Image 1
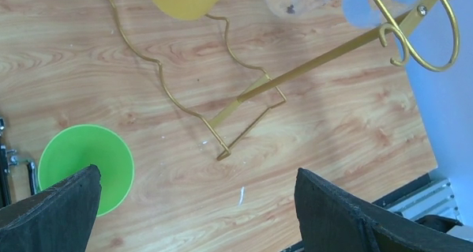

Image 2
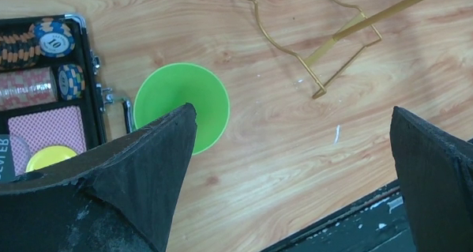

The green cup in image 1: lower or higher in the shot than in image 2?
lower
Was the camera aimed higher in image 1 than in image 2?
yes
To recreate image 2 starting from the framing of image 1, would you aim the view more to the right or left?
left
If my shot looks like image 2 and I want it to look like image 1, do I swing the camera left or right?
right
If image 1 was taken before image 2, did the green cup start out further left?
yes
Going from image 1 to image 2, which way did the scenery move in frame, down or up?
up
